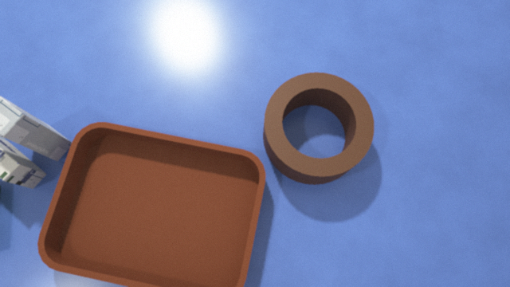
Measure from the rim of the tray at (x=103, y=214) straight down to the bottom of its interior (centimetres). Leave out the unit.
2.7
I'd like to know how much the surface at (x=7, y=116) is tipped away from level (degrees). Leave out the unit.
0
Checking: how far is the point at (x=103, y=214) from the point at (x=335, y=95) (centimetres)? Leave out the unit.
27.8
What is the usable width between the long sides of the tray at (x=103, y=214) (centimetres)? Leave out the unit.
14.0
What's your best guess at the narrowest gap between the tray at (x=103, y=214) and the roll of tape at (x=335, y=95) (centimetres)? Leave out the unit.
1.4
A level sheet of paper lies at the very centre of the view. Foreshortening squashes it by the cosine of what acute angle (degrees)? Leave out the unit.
16
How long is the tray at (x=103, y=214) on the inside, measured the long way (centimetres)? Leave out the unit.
19.4
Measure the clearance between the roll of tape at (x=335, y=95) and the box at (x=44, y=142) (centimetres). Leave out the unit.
21.6
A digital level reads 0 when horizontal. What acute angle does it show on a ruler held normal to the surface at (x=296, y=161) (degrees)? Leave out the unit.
90
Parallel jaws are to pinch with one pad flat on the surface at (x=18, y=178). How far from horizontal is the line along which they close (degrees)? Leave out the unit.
0
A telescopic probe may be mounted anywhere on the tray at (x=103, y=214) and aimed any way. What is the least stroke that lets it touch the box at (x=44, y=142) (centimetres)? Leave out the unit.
1.7
